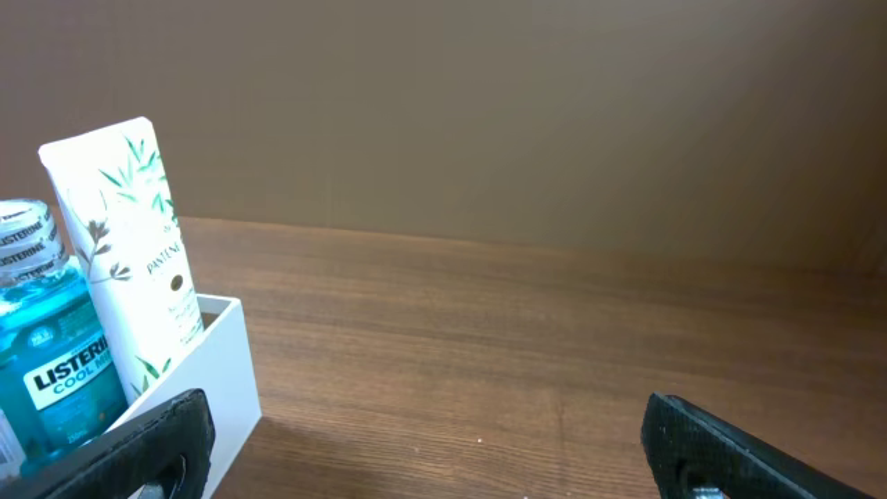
alignment offset from the gripper axis to the white tube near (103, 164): Left: 15.6 cm and up: 2.1 cm
the blue mouthwash bottle horizontal side vs hand: Left
the blue mouthwash bottle approach depth from the fingertips: 10.9 cm
fingertip plane to the white tube: 13.0 cm
